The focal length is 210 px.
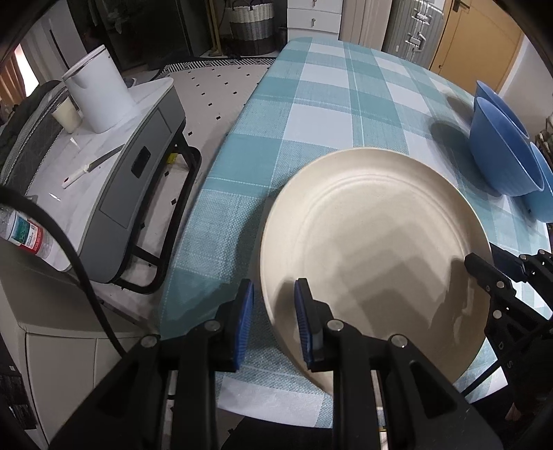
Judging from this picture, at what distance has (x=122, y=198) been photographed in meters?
0.377

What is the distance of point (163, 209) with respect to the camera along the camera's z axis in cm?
67.4

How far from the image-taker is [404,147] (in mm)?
203

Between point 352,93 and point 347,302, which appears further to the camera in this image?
point 352,93

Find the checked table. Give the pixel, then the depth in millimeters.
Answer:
(332, 104), 231 millimeters

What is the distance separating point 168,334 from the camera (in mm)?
134

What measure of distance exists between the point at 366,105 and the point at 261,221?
0.725 ft

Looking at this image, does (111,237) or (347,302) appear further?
(111,237)

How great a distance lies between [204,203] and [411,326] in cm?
19.6

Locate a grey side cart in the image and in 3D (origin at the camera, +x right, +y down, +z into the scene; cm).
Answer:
[114,166], at (-32.8, -13.0, 33.2)

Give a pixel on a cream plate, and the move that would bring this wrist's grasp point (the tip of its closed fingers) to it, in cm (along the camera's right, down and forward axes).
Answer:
[377,239], offset (7.9, -2.8, 1.9)

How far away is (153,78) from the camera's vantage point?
3.768ft

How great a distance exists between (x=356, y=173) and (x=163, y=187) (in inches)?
29.19

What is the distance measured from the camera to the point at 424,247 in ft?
0.476

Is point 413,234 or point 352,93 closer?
point 413,234

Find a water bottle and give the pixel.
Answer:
[24, 232]

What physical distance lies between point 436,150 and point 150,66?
2140mm

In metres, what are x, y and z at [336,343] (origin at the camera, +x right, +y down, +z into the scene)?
(0.023, 0.042, 0.068)

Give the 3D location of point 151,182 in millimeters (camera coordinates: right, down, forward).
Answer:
(-314, -120, 470)

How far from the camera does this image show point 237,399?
0.115 metres

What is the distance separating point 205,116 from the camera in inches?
34.10

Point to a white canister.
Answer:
(99, 90)
